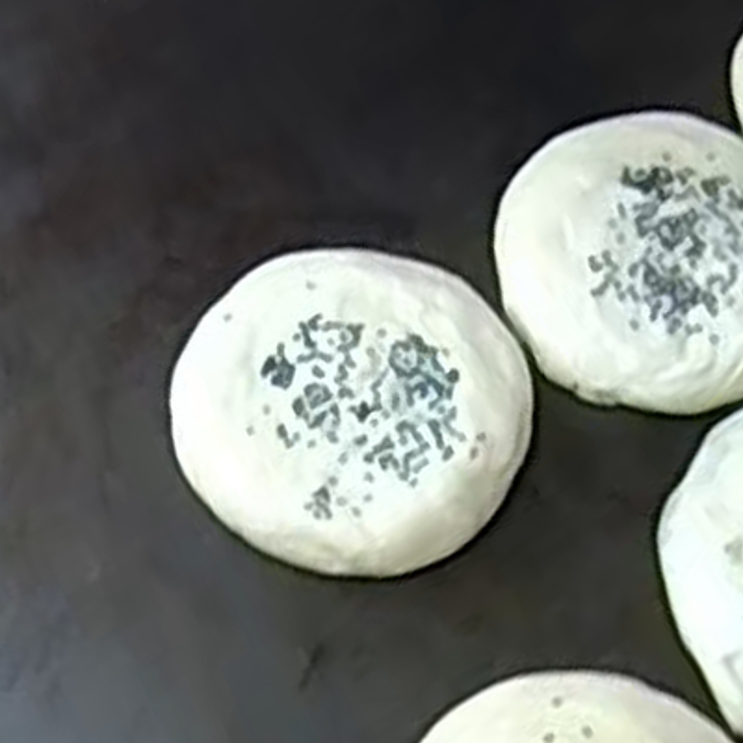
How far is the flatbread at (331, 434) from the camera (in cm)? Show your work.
Edge pixels: (169, 410), (535, 410)
Physical size ≈ 13.2 cm
Size in the image = 535 − 169 = 366 px
Focal length ≈ 1360 px
Depth = focal length × physical size / size in the image = 1360 × 13.2 / 366 = 49.0 cm
